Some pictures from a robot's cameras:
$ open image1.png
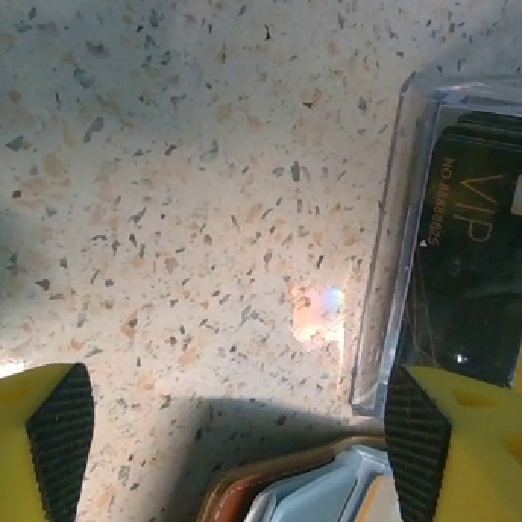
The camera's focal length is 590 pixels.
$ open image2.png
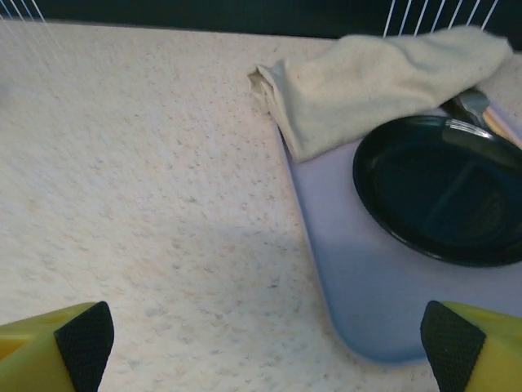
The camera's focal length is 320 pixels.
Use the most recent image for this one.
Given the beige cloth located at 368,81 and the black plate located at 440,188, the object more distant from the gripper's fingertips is the beige cloth.
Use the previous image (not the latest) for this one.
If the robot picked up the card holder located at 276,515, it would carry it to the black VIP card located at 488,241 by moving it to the right in the frame.
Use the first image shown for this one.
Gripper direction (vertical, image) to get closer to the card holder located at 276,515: down.
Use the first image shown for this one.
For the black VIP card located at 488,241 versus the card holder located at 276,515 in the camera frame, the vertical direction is up.
